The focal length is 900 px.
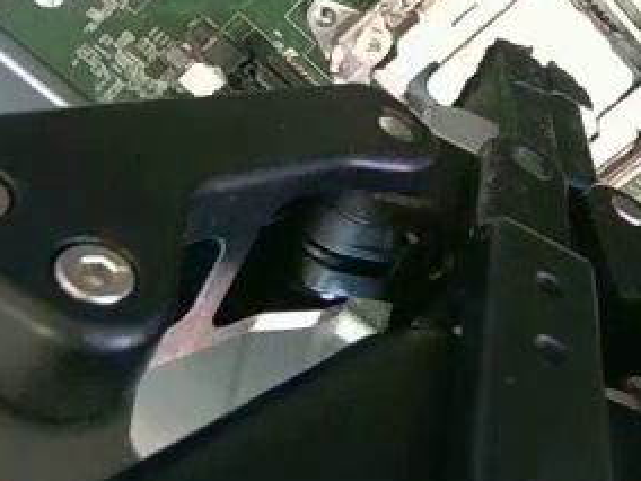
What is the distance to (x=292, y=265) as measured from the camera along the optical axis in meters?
0.11

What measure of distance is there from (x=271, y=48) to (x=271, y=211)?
0.465 feet

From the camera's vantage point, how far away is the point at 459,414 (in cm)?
7.5

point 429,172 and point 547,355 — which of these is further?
point 429,172

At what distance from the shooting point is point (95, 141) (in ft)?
0.28

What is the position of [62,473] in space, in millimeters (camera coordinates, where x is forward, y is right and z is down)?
(71, -18, 17)

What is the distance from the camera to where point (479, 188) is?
116 mm

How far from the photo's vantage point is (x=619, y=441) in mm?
84

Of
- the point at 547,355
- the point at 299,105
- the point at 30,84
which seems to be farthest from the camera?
the point at 30,84

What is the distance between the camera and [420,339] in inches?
3.41

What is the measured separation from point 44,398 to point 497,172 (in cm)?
6.5

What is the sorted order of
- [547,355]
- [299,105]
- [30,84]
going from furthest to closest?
[30,84] → [299,105] → [547,355]

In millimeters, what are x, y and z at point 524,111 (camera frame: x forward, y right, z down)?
(136, 32, -20)

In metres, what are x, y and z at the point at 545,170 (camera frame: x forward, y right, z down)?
(0.123, 0.031, -0.010)

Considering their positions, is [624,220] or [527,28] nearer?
[624,220]

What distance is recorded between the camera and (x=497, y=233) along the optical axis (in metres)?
0.10

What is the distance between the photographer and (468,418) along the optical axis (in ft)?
0.24

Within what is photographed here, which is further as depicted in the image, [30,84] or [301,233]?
[30,84]

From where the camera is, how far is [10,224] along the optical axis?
0.07 m

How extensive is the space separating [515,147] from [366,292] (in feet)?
0.10
